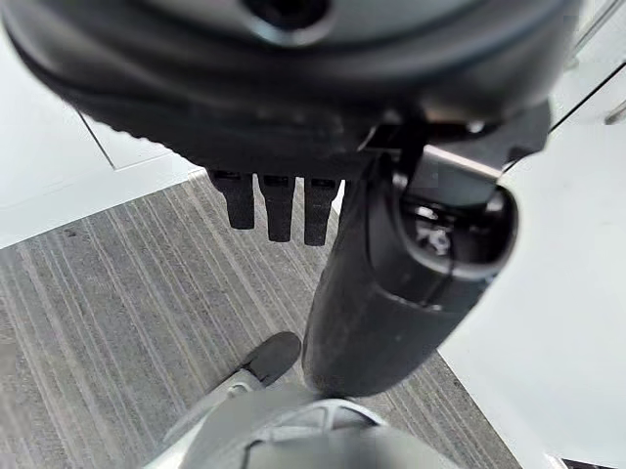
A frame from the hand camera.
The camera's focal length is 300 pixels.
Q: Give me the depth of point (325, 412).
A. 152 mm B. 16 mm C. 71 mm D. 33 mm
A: C
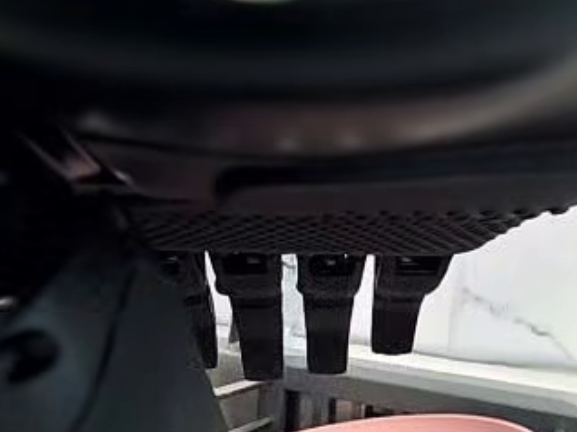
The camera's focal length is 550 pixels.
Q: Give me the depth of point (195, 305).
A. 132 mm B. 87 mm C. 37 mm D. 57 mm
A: A
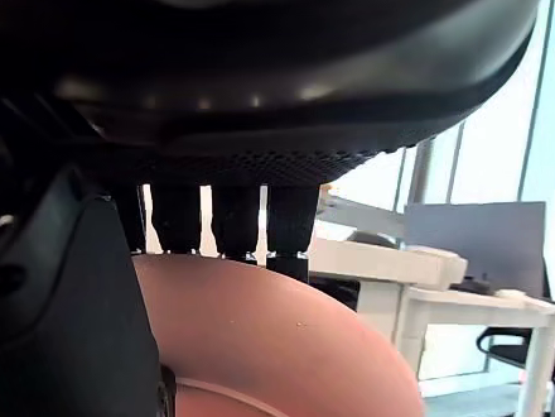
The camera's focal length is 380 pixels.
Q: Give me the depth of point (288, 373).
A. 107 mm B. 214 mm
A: A
